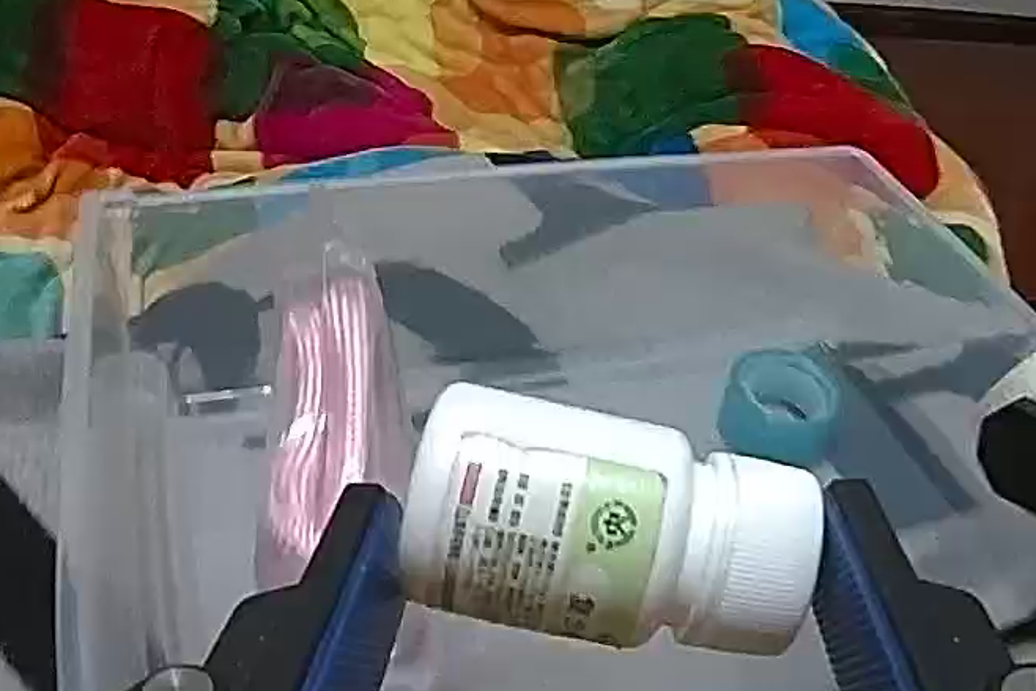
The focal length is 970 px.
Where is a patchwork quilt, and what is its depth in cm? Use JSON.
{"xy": [298, 33], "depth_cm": 70.1}
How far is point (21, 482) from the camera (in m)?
0.24
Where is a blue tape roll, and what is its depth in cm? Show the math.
Pixel: (781, 408)
Endpoints: (722, 398), (841, 415)
Apparent size = sqrt((841 - 722)^2 + (415 - 398)^2) = 120 px
True size ≈ 3.8 cm
Distance from the camera = focal length * true size / apparent size = 970 * 3.8 / 120 = 30.7 cm
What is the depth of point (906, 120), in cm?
72.2
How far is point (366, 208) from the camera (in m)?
0.27
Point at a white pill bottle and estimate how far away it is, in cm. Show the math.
Pixel: (613, 537)
Endpoints: (591, 642), (635, 418)
Apparent size = sqrt((635 - 591)^2 + (642 - 418)^2) = 228 px
True size ≈ 2.8 cm
Distance from the camera = focal length * true size / apparent size = 970 * 2.8 / 228 = 11.9 cm
